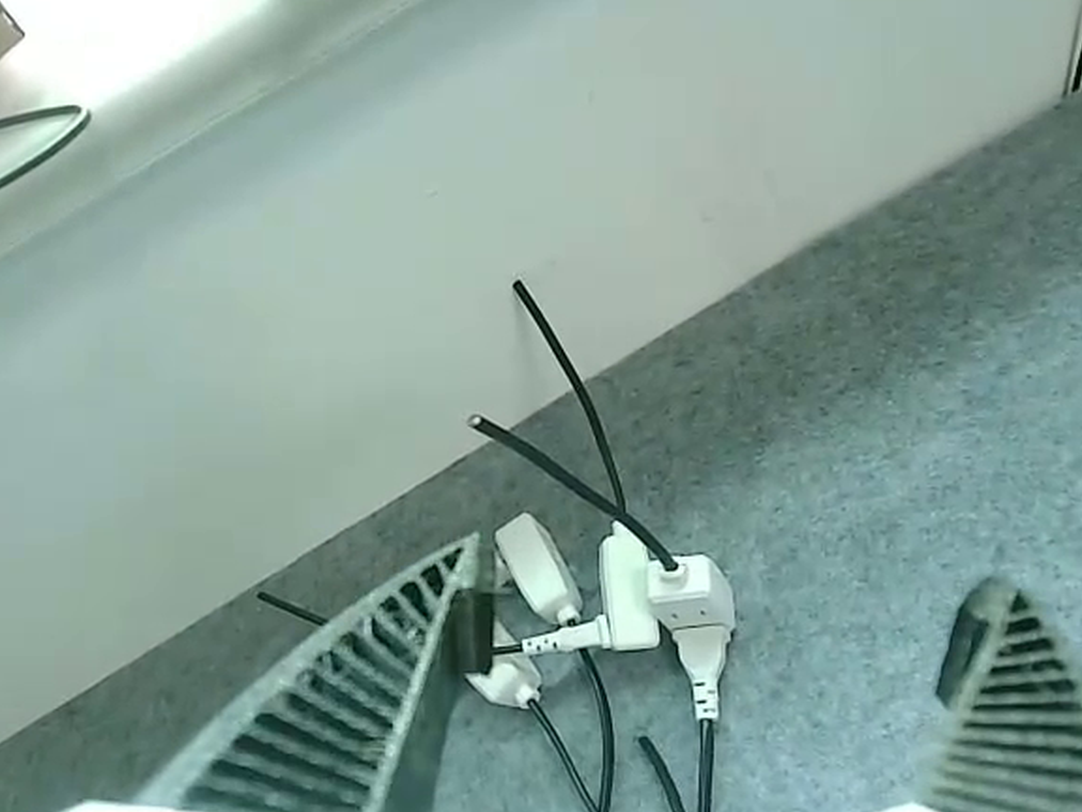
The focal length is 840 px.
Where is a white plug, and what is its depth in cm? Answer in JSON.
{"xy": [528, 553], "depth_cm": 41.4}
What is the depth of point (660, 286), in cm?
45.9
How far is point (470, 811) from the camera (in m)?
0.381
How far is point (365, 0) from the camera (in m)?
0.295
